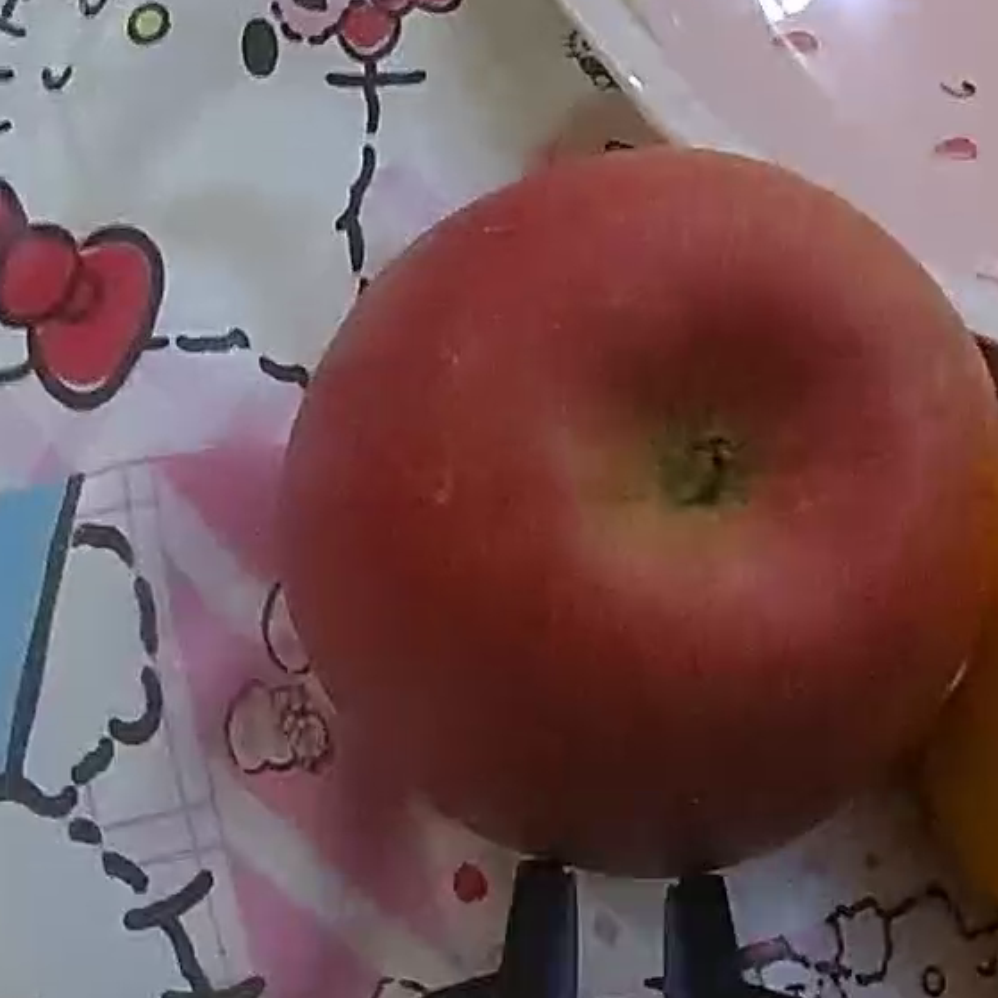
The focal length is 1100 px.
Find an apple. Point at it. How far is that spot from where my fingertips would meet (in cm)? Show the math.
Where the fingertips would meet: pixel (610, 907), depth ~ 13.1 cm
Apple: pixel (640, 488), depth ~ 9.3 cm
Forward = object depth - fingertip depth = 9.3 - 13.1 = -3.8 cm
Right of the fingertips ~ 0.3 cm
Down from the fingertips ~ -4.6 cm
Straight-line distance = sqrt(forward**2 + right**2 + down**2) = sqrt((-3.8)**2 + 0.3**2 + (-4.6)**2) = 6.0 cm
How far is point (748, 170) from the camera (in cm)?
10.0
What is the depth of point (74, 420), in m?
0.14
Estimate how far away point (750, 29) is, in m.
0.17
